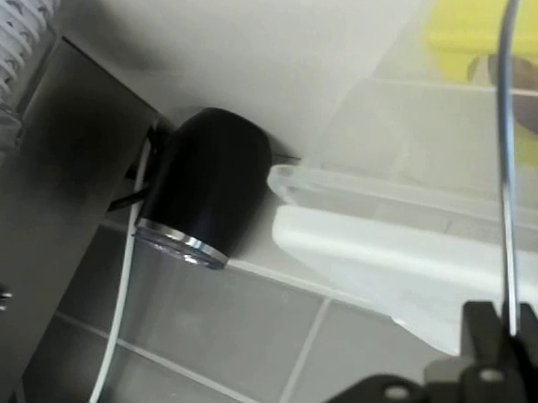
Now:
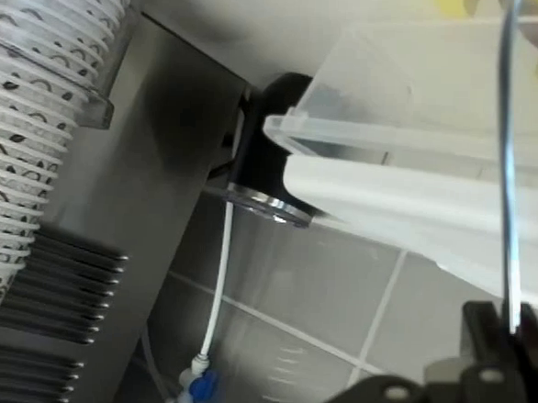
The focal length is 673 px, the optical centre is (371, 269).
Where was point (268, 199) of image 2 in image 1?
[184, 238]
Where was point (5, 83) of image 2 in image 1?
out of view
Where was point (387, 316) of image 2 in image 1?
[308, 366]
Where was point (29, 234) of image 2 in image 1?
out of view
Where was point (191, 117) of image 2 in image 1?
[94, 144]
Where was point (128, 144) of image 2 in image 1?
[21, 169]
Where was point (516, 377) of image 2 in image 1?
on the gripper
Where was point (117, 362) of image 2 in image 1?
out of view
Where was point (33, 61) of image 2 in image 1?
out of view
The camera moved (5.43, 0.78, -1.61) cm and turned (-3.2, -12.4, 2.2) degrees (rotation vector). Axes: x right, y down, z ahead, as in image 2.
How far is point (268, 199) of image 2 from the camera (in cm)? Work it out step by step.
Same point in image 1: (184, 238)
Lens distortion: small
With the camera's turn undone = (184, 238) rotated by (3.2, 12.4, -2.2) degrees = (332, 206)
Shift in x = 332 - 268 = 64 px
Pixels from centre = 332 - 371 = -39 px
Depth = (focal length * move right - pixels from centre * move ahead) / shift = (673 * 5.43 - (-39) * (-1.61)) / 64 = (3654.39 - 62.79) / 64 = 3591.6 / 64 = 56.1 cm
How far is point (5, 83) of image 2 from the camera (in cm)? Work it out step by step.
Same point in image 1: out of view, so can't triangulate
Estimated depth: about 41.5 cm
